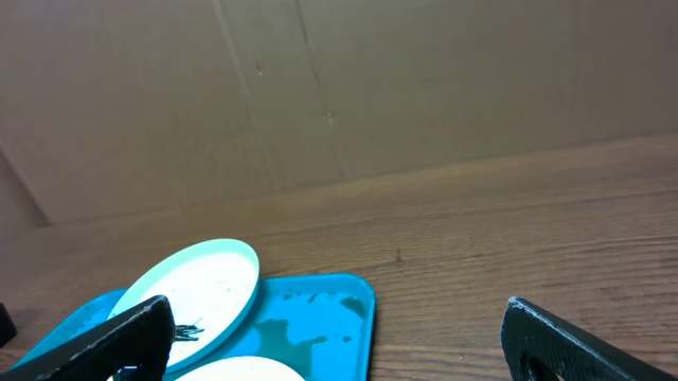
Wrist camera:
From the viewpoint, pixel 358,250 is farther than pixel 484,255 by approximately 7.2 cm.
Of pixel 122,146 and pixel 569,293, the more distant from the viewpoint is pixel 122,146.
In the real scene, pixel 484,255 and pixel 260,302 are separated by 26.0 cm, point to point.
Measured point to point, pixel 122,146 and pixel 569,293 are 82.1 cm apart.
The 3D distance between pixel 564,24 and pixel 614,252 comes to 33.3 cm.
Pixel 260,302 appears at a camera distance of 39.8 cm.
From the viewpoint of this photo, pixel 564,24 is 48.1 cm away.
